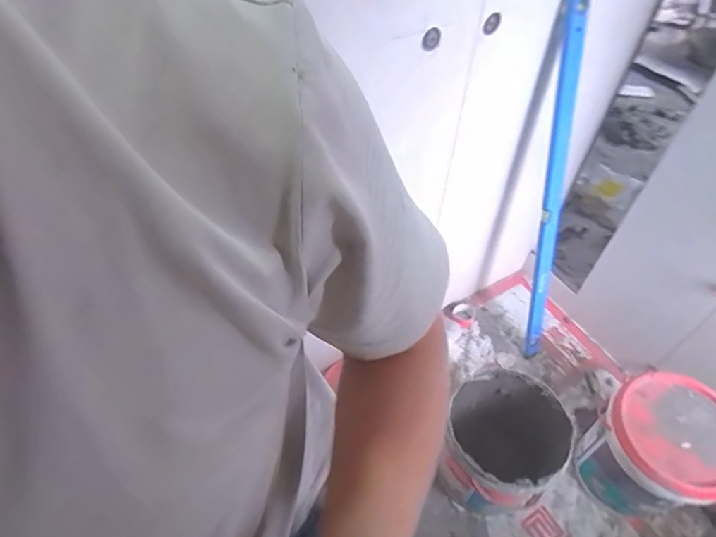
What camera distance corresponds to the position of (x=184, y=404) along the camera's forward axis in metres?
0.20

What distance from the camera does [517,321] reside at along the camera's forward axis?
1.78 m

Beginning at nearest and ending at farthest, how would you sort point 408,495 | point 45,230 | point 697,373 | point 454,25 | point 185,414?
point 45,230, point 185,414, point 408,495, point 454,25, point 697,373

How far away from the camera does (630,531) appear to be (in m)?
1.30

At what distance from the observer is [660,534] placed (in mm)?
1320

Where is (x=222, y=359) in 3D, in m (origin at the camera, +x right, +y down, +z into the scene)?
(-0.058, 0.039, 0.204)

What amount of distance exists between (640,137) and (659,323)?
1.25 m

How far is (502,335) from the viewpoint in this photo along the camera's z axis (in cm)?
172.0

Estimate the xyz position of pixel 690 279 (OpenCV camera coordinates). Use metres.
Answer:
(0.962, 0.033, 1.374)

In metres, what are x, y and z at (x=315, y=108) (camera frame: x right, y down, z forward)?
(-0.016, -0.060, 0.183)

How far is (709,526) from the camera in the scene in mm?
1297

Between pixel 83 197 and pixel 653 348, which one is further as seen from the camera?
pixel 653 348

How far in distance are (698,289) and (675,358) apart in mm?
234

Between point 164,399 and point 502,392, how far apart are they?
4.164 ft

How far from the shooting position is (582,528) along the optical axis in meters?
1.31

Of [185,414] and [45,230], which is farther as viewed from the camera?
[185,414]

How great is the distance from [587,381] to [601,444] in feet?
1.29

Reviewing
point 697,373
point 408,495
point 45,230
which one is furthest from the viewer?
point 697,373

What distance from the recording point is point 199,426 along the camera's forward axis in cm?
21.0

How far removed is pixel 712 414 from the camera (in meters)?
1.15

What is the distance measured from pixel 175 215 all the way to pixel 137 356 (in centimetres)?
5.6

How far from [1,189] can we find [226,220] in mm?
70
